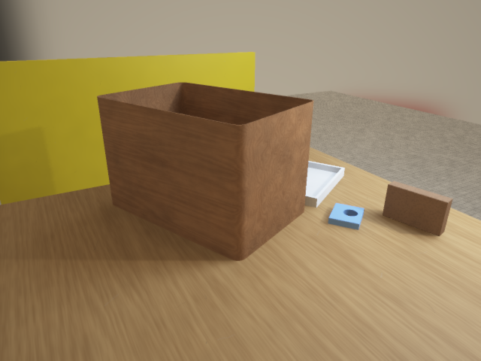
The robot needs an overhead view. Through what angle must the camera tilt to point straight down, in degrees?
67 deg
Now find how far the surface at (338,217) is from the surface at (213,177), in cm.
25 cm
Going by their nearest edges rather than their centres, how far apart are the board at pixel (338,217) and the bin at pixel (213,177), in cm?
5 cm
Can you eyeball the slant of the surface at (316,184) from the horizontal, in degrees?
0 deg
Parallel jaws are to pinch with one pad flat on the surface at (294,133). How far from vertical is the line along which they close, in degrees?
90 deg
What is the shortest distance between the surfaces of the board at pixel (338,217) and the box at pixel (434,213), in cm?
3 cm
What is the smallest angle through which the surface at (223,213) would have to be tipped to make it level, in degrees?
90 deg
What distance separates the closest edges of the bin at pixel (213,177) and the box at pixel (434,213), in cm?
14 cm
